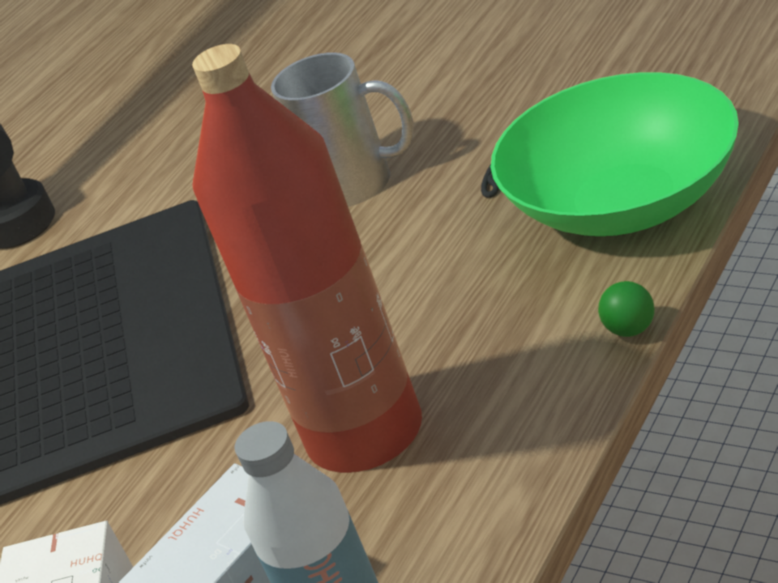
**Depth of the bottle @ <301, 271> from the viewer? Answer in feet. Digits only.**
3

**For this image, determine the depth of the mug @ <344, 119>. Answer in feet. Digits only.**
4

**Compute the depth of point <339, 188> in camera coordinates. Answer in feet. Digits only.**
3

